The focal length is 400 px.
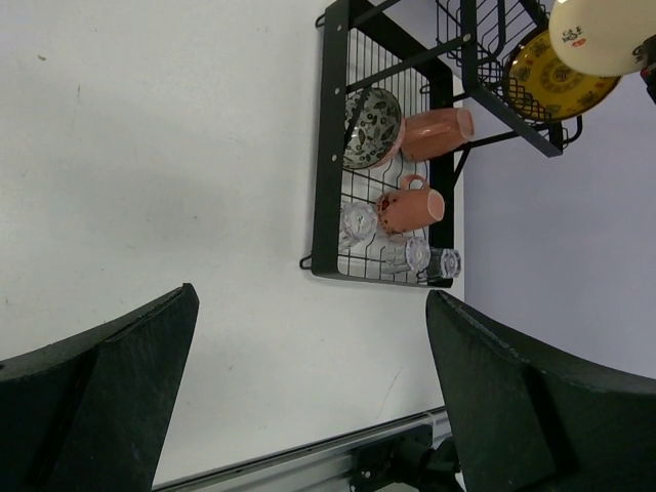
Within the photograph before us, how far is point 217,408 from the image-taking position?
456 mm

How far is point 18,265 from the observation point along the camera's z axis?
0.341 meters

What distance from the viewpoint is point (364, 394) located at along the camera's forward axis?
0.620 metres

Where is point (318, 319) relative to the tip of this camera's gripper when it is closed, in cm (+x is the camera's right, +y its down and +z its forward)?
(-0.6, 8.2, 41.7)

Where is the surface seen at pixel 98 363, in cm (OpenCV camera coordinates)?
(-4.9, 2.5, 8.6)

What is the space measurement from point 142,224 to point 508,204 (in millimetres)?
721

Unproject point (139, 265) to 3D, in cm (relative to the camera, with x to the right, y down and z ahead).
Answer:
(-19.1, 1.8, 40.8)

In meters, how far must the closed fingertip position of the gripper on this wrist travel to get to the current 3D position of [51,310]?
0.318

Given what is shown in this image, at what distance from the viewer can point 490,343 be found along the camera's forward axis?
0.092 metres

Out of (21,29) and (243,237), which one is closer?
(21,29)

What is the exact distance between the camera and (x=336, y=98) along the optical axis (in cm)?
53.8

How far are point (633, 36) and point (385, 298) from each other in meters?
0.451

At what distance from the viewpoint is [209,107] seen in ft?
1.550

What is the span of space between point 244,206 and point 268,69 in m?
0.193

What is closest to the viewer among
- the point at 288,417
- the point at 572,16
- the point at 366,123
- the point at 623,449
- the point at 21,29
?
the point at 623,449

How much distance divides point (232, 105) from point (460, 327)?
18.01 inches

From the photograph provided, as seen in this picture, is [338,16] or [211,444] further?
[338,16]

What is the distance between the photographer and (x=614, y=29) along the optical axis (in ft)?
1.282

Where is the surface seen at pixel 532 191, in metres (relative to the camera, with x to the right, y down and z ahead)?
(0.419, -0.117, 0.811)

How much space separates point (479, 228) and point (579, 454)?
2.895ft

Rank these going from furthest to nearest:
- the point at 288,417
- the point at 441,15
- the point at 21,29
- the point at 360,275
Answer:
the point at 441,15 > the point at 360,275 > the point at 288,417 > the point at 21,29

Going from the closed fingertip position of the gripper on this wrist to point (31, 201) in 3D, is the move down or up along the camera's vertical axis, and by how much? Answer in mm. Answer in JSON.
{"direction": "up", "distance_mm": 59}

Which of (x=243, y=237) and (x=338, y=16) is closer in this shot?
(x=243, y=237)

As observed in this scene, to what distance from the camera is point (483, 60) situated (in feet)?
1.305

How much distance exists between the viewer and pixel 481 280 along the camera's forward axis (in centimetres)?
87.0

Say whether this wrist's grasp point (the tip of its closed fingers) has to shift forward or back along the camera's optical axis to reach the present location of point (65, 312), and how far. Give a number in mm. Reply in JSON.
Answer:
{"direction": "forward", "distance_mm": 212}

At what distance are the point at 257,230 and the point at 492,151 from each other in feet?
2.030
